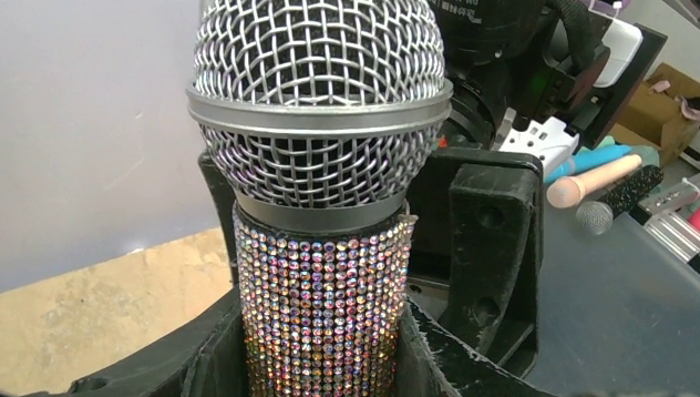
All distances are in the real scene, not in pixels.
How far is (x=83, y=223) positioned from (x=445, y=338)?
0.614m

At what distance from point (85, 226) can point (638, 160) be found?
896 mm

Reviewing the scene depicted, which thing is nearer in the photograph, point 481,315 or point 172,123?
point 481,315

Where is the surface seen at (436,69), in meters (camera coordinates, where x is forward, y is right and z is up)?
(0.087, 0.016, 0.023)

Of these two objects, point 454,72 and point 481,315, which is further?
point 454,72

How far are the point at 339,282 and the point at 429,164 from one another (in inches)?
2.67

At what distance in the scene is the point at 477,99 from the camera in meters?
0.216

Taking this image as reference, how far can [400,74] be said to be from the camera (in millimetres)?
79

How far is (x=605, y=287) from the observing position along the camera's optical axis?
0.667 m

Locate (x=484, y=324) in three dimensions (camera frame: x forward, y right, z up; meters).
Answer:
(0.155, 0.044, -0.041)

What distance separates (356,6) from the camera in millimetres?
77

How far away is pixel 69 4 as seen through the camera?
44.5 centimetres

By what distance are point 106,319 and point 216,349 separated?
543mm

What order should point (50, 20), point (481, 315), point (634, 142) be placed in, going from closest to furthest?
point (481, 315) < point (50, 20) < point (634, 142)

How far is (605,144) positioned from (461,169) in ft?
2.787

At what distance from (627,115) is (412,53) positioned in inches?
94.51

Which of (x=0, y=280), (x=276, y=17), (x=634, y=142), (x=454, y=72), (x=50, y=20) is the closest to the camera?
(x=276, y=17)

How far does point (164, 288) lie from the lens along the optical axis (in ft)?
1.940

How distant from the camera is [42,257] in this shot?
59.4cm

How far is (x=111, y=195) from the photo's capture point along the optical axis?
595 mm

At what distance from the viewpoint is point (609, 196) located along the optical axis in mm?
757

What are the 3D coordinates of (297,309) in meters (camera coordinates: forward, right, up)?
(0.092, -0.010, -0.022)

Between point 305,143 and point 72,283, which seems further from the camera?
point 72,283
